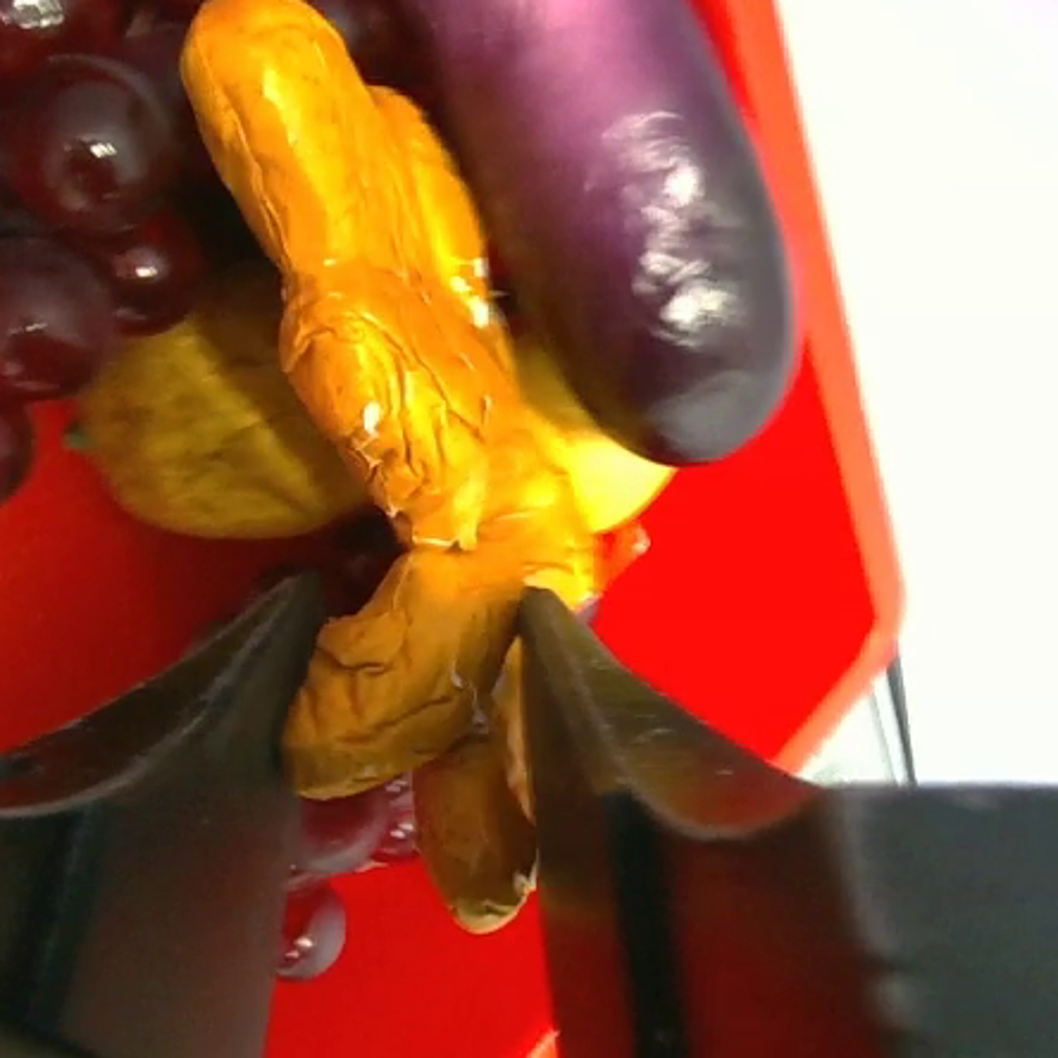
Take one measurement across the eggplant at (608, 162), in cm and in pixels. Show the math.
True size: about 4.0 cm
Endpoints: (486, 213), (734, 110)
Apparent size = sqrt((734 - 486)^2 + (213 - 110)^2) = 269 px
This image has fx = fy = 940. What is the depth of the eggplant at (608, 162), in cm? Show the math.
Distance from the camera = focal length * true size / apparent size = 940 * 4.0 / 269 = 14.0 cm
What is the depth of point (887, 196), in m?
0.315
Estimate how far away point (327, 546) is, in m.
0.197
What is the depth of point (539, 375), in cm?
16.2
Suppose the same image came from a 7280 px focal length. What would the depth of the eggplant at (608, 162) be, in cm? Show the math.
Distance from the camera = focal length * true size / apparent size = 7280 * 4.0 / 269 = 108.3 cm
